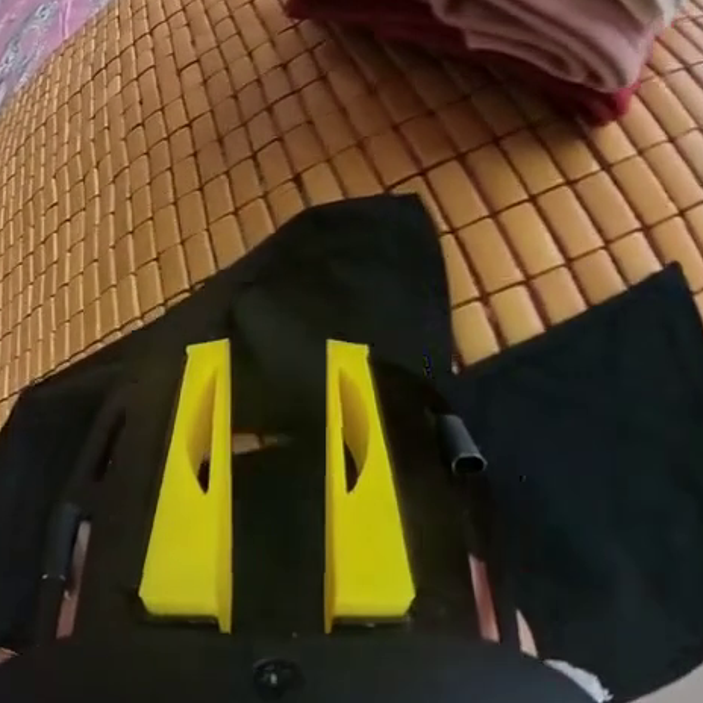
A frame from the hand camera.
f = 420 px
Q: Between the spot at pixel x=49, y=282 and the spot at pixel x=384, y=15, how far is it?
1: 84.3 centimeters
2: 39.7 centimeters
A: 2
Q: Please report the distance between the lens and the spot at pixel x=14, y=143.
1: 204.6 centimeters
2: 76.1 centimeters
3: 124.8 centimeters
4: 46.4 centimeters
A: 4
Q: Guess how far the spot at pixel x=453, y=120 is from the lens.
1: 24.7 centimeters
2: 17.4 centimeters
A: 1
